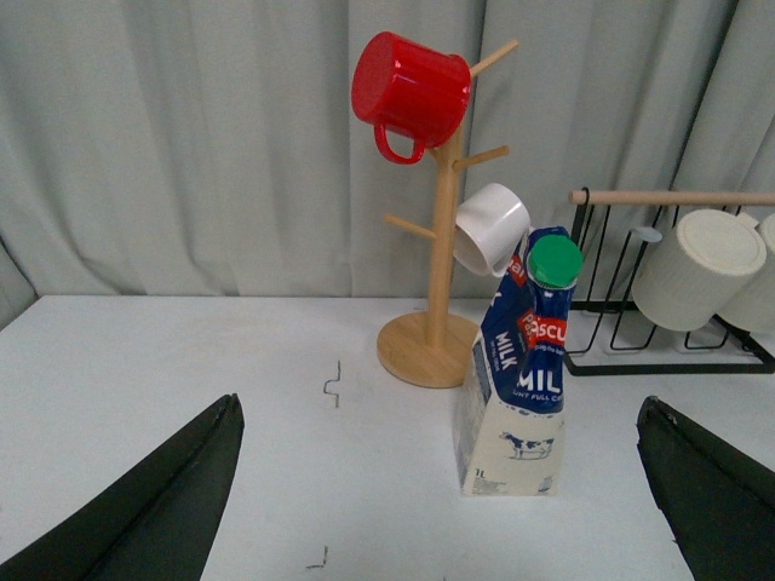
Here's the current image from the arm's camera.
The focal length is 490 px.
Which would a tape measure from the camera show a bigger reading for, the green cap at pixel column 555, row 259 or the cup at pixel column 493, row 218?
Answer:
the cup
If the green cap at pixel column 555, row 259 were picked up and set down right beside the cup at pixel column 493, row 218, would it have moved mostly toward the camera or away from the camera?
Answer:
away from the camera
